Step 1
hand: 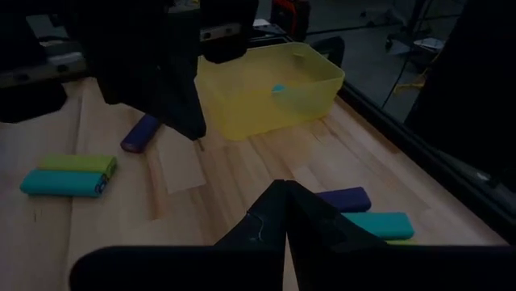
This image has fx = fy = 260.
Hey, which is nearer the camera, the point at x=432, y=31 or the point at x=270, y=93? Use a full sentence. The point at x=432, y=31 and the point at x=270, y=93 differ in depth, and the closer of them is the point at x=270, y=93.
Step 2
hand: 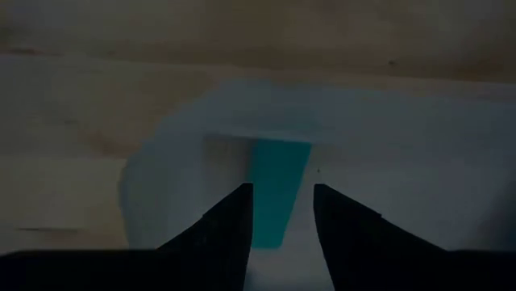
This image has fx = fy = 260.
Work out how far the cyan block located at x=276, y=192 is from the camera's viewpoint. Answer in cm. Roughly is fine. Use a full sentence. The cyan block located at x=276, y=192 lies at roughly 14 centimetres from the camera.
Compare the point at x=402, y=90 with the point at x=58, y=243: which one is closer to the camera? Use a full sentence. Between the point at x=402, y=90 and the point at x=58, y=243, the one more in the foreground is the point at x=402, y=90.
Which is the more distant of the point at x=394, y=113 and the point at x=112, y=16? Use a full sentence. Checking the point at x=394, y=113 against the point at x=112, y=16, the farther from the camera turns out to be the point at x=394, y=113.
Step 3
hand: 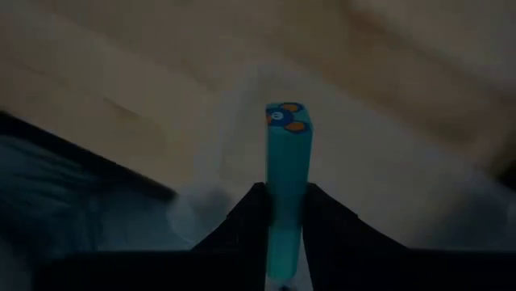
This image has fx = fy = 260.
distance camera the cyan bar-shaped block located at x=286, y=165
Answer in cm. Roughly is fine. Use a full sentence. Looking through the camera, the cyan bar-shaped block located at x=286, y=165 is about 8 centimetres away.
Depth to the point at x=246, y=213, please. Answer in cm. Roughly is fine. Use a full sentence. Looking through the camera, the point at x=246, y=213 is about 7 centimetres away.
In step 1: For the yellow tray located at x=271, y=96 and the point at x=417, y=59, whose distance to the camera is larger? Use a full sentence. Seen from the camera, of the yellow tray located at x=271, y=96 and the point at x=417, y=59 the further one is the point at x=417, y=59.
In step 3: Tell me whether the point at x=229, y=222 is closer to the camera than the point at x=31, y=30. yes
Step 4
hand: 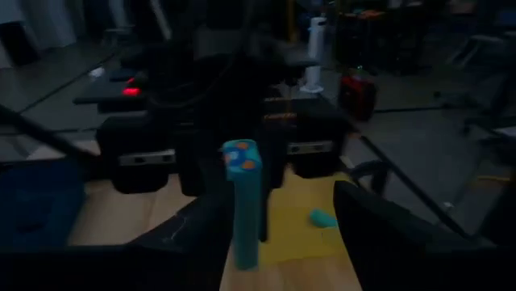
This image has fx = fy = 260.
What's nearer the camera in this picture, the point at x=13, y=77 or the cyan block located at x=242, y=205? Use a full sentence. Between the point at x=13, y=77 and the cyan block located at x=242, y=205, the lens is nearest to the cyan block located at x=242, y=205.
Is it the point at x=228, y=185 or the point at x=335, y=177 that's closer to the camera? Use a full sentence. Of the point at x=228, y=185 and the point at x=335, y=177, the shallower in depth is the point at x=228, y=185.
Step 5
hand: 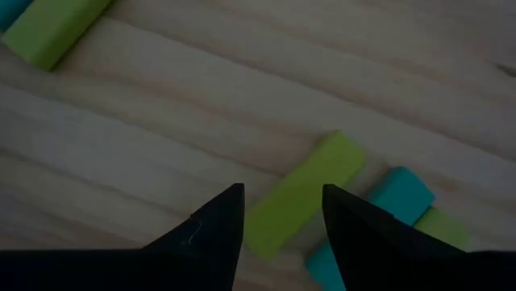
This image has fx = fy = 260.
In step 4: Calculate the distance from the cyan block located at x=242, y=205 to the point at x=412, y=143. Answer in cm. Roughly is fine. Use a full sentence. In the real scene, the cyan block located at x=242, y=205 and the point at x=412, y=143 are separated by 256 centimetres, point to point.
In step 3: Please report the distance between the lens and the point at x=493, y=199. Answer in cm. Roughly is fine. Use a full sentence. From where the picture was taken, the point at x=493, y=199 is about 19 centimetres away.
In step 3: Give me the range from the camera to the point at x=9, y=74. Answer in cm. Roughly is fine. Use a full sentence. Along the camera's viewing axis, the point at x=9, y=74 is 22 centimetres out.
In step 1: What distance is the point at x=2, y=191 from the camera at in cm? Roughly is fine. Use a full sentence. Seen from the camera, the point at x=2, y=191 lies at a depth of 27 centimetres.
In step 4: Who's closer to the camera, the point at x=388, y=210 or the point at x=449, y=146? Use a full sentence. Of the point at x=388, y=210 and the point at x=449, y=146, the lower depth value goes to the point at x=388, y=210.
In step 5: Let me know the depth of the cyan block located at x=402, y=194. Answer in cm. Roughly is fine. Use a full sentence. From where the picture was taken, the cyan block located at x=402, y=194 is about 13 centimetres away.
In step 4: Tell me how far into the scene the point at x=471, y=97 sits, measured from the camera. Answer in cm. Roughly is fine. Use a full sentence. The distance between the lens and the point at x=471, y=97 is 310 centimetres.
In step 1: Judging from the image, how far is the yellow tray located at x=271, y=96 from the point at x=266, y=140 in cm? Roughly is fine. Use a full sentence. The distance from the yellow tray located at x=271, y=96 to the point at x=266, y=140 is 6 centimetres.
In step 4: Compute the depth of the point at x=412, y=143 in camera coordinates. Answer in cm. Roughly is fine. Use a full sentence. The depth of the point at x=412, y=143 is 230 centimetres.
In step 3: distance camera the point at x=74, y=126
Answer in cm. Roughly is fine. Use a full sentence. The camera is separated from the point at x=74, y=126 by 23 centimetres.
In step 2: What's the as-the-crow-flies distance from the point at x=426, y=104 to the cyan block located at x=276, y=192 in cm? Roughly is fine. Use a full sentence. Measured point to point, the point at x=426, y=104 and the cyan block located at x=276, y=192 are 8 centimetres apart.
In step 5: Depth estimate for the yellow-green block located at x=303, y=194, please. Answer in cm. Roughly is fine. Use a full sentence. In camera coordinates, the yellow-green block located at x=303, y=194 has a depth of 14 centimetres.
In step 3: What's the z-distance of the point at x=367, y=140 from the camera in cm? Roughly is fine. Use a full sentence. The estimated depth of the point at x=367, y=140 from the camera is 19 centimetres.
